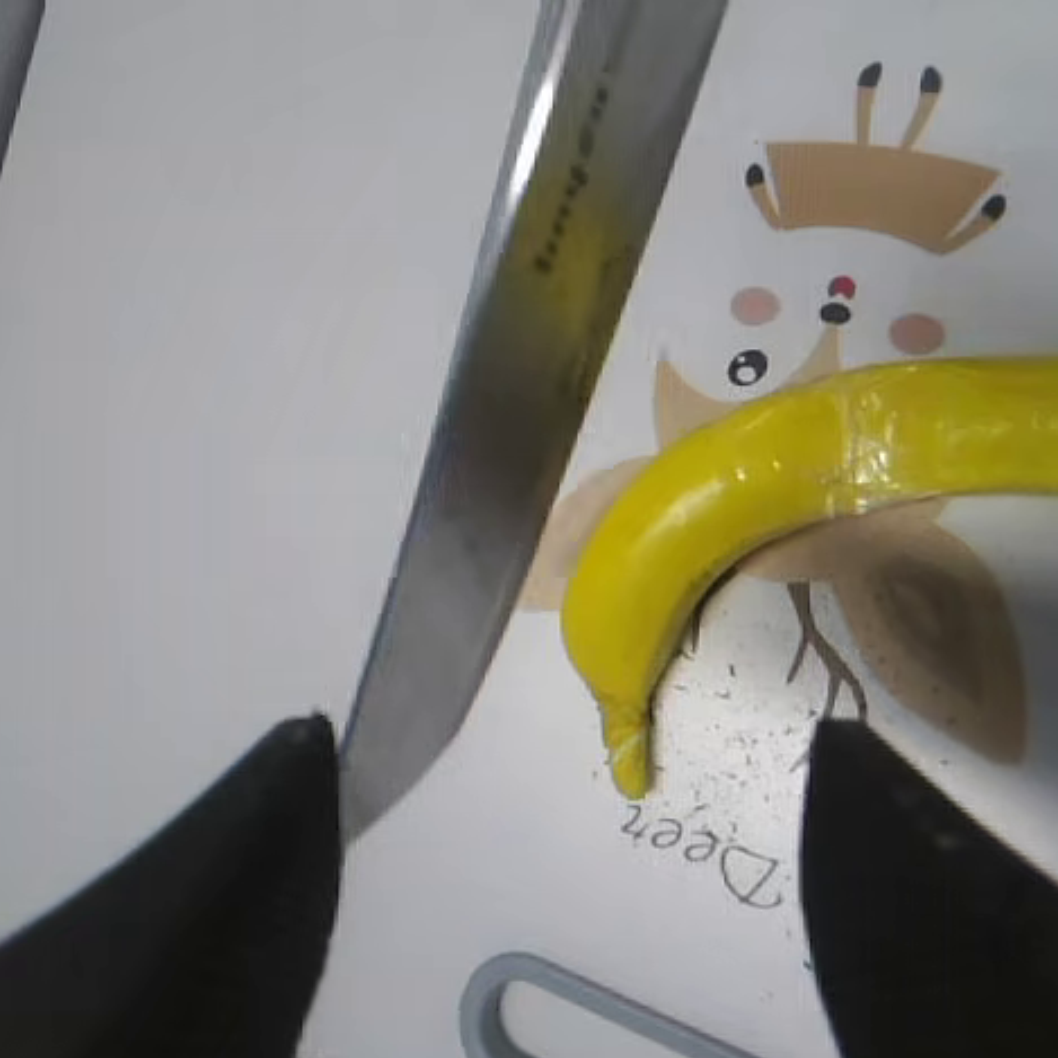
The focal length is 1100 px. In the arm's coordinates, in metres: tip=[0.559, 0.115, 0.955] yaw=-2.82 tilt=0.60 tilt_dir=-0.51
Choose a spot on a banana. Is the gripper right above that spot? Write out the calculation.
Banana: pixel (835, 463)
Where the gripper would land: (856, 687)
Error right in the picture ~ 0.000 m
Error up in the picture ~ 0.055 m
Picture right, in the arm's axes = (cos(yaw), sin(yaw)) = (cos(-2.82), sin(-2.82)) = (-0.949, -0.316)
Picture up, in the arm's axes = (-sin(yaw), cos(yaw)) = (0.316, -0.949)
Move = error right * picture right + error up * picture up = 0.000 * (-0.949, -0.316) + 0.055 * (0.316, -0.949) = (0.017, -0.052) m
Goal = tip + move = (0.559, 0.115) + (0.017, -0.052) = (0.576, 0.063) m
Length of the move = sqrt(0.017**2 + (-0.052)**2) = 0.055 m
Lined up (within 0.02 m)? 0.055 >= 0.02, so no
